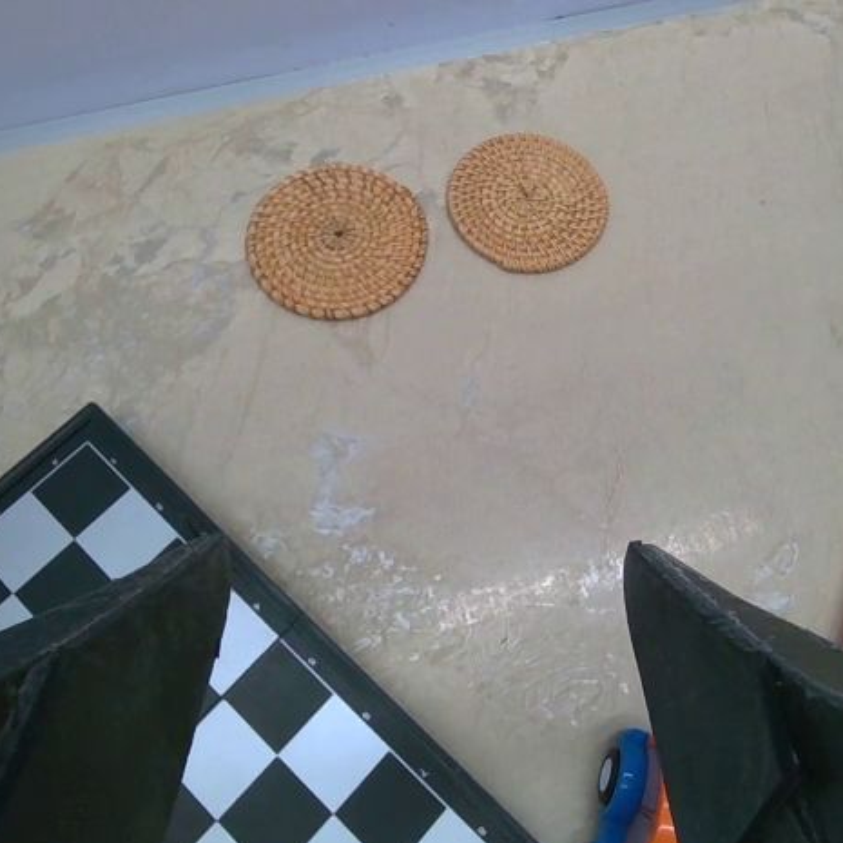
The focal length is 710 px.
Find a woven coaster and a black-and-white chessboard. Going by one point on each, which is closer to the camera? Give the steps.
Woven coaster: pixel (338, 236), depth ≈ 42.0 cm
Black-and-white chessboard: pixel (310, 775), depth ≈ 31.0 cm
Depths: 31.0 < 42.0
Answer: black-and-white chessboard
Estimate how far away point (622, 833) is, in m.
0.305
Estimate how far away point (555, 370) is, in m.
0.402
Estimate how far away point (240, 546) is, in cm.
36.2
